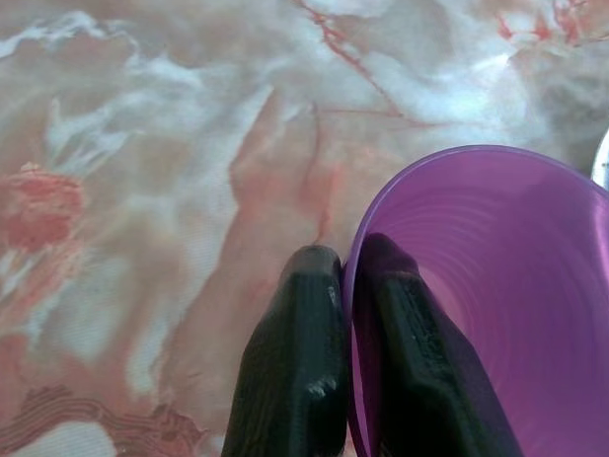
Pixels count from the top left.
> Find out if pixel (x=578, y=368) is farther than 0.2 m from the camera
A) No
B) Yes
A
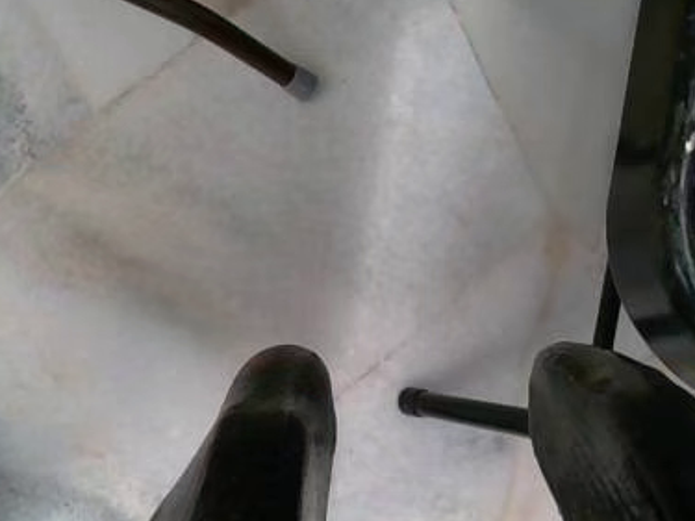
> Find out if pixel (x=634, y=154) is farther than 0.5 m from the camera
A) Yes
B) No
B
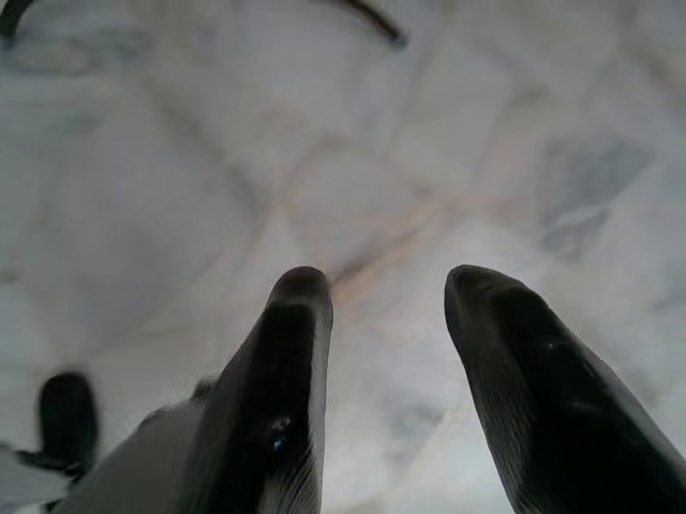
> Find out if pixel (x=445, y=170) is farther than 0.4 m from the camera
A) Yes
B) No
A
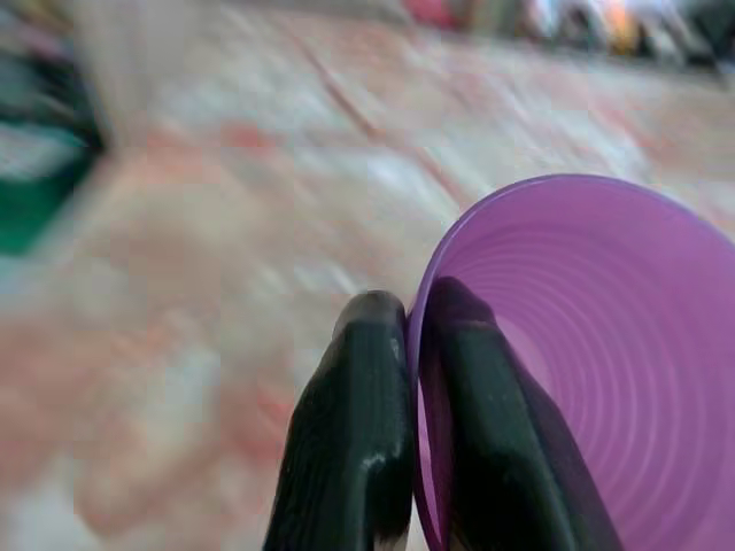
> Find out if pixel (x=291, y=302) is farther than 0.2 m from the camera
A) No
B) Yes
B
